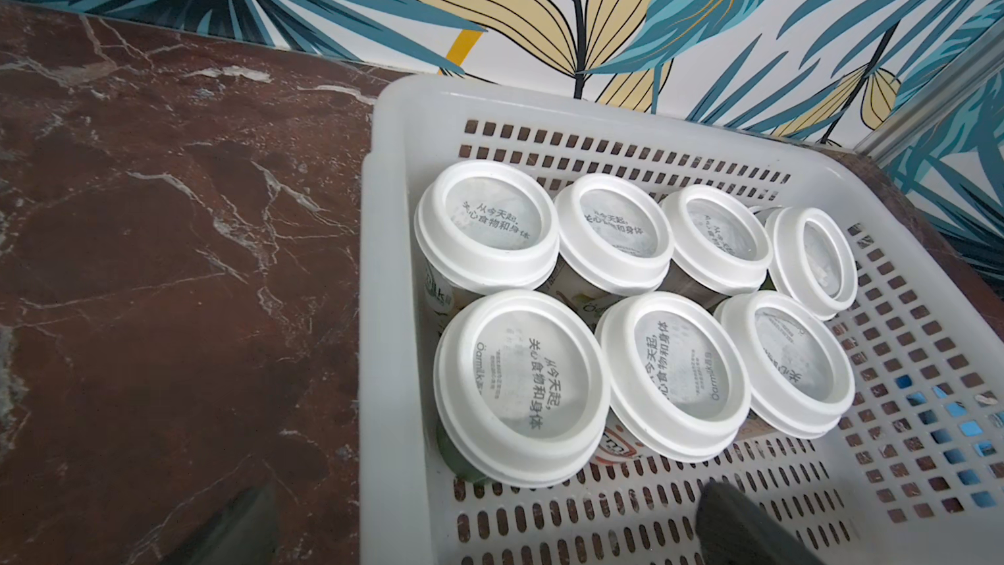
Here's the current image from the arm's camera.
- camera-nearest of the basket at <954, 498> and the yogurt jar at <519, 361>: yogurt jar
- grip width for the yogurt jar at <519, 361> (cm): 6.8
